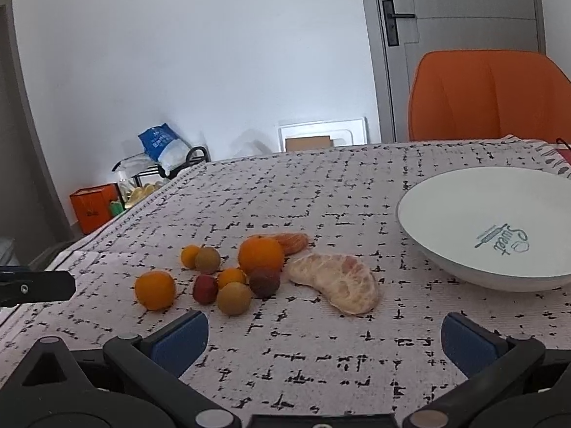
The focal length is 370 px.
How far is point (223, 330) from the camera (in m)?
0.26
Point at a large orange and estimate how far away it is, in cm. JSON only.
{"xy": [259, 251], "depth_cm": 30.9}
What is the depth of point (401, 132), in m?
1.77
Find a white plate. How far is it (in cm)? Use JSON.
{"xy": [509, 229], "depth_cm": 31.6}
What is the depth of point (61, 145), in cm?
221.2
